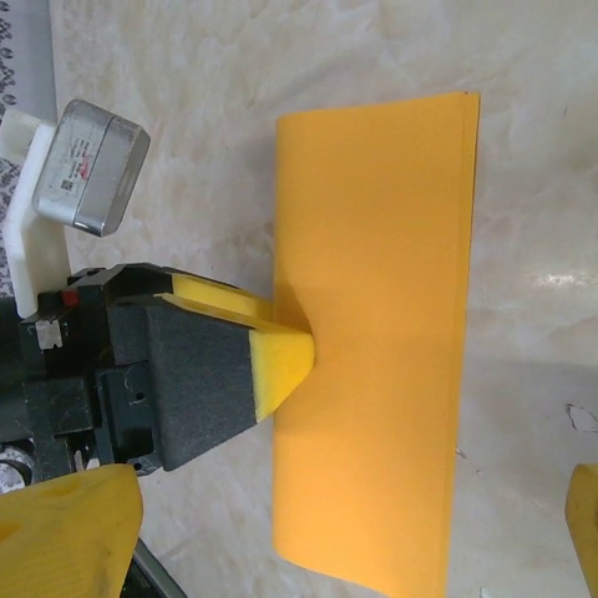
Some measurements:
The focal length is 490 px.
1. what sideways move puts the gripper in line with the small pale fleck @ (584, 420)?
Right by 6.6cm.
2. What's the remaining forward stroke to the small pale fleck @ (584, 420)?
About 4.2cm.
